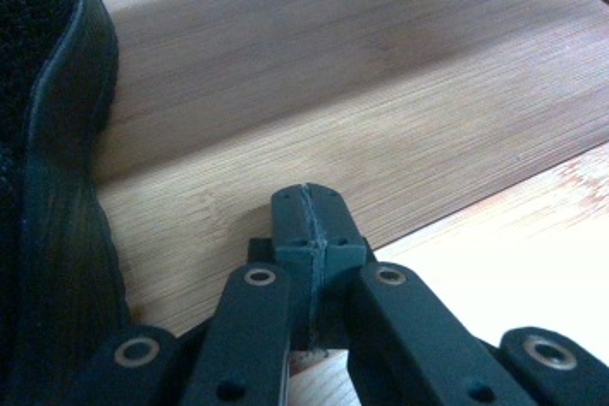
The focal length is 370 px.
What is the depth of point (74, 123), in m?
0.116
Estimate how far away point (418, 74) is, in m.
0.147
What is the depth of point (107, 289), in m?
0.088
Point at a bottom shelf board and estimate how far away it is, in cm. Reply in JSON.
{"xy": [334, 110], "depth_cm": 14.0}
